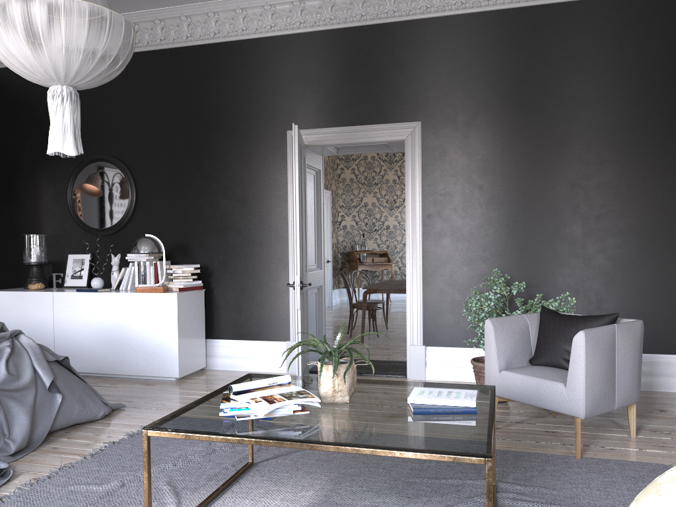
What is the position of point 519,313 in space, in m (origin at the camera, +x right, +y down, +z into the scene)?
(1.46, 0.39, 4.71)

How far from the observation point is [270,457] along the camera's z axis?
145 inches

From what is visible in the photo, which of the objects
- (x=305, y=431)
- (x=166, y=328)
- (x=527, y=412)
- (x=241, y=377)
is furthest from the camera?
(x=166, y=328)

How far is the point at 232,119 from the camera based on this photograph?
6.25m

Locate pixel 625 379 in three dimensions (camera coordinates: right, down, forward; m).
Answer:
(1.87, 0.75, 3.80)

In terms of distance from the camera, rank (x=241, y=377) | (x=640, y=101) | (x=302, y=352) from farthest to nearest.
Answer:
(x=640, y=101) > (x=241, y=377) > (x=302, y=352)

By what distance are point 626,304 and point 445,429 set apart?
142 inches

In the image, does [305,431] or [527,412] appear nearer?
[305,431]

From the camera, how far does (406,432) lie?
7.82ft

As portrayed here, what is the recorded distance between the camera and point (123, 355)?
5959 mm

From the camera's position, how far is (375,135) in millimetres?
5842

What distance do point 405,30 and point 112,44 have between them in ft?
11.1

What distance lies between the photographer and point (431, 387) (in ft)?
10.3

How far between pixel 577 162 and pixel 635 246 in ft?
3.00

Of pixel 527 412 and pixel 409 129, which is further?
pixel 409 129

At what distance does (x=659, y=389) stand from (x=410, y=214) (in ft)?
8.97

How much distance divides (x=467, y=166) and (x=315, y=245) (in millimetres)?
1923

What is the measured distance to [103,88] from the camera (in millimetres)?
6668

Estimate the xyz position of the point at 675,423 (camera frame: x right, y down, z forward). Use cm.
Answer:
(246, 116, 428)

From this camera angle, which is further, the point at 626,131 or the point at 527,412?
the point at 626,131

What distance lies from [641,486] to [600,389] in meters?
0.61

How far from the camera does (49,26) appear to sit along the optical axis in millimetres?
2935

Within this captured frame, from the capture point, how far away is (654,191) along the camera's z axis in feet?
17.0
